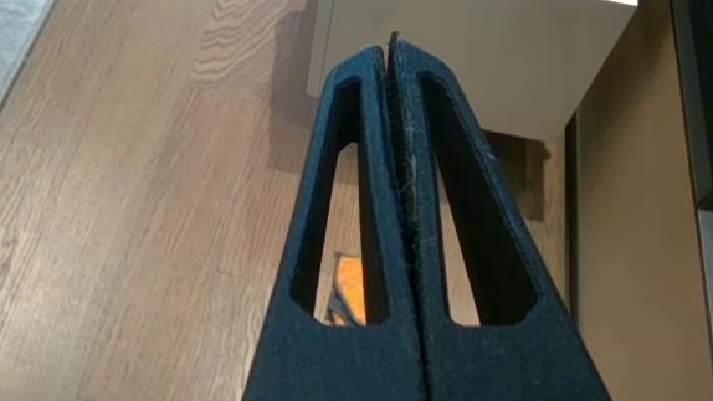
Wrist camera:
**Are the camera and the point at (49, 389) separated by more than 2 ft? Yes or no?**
yes

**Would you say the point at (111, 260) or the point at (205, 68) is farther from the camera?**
The point at (205, 68) is further away.

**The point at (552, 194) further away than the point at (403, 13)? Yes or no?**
yes

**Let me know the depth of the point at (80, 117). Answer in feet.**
Roughly 4.1 ft from the viewpoint.

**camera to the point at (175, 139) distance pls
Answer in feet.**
4.1 ft or so.

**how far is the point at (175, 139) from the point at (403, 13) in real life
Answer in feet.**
Best guess: 1.4 ft.

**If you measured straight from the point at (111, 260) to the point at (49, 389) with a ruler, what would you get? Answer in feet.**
Roughly 0.6 ft in a straight line.

